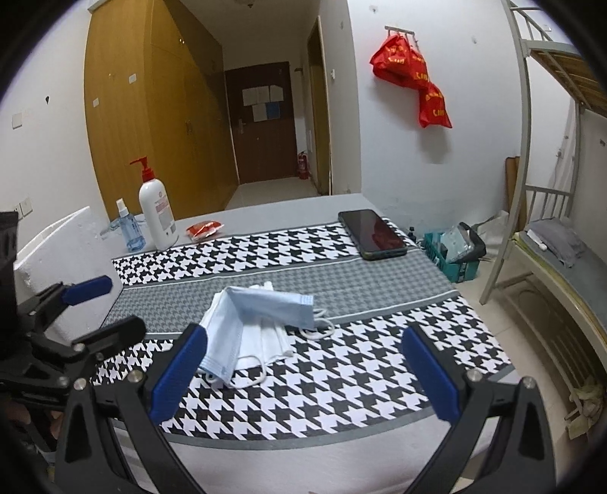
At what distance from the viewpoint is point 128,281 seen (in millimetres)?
345

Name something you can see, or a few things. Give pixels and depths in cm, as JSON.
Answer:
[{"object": "blue mask", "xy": [262, 308], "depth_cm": 23.3}, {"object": "white mask", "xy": [266, 342], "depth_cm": 22.7}]

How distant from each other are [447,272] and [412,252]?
1.208 m

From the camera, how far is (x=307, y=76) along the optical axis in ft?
7.516

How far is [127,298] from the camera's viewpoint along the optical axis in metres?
0.303

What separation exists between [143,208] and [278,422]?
0.432m

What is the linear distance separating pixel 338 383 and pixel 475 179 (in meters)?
1.850

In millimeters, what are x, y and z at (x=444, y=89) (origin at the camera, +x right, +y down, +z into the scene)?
(891, -1076, 979)

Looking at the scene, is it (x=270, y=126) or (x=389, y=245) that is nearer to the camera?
(x=389, y=245)

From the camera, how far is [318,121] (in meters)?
2.400

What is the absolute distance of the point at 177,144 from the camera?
149.7cm

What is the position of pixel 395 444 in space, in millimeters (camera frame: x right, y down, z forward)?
(72, 145, 127)

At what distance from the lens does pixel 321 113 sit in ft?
7.681

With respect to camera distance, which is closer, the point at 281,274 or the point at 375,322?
the point at 375,322

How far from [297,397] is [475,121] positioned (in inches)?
73.86

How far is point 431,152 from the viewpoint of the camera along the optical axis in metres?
1.221

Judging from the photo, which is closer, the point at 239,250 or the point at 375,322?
the point at 375,322

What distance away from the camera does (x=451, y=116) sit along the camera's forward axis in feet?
3.553
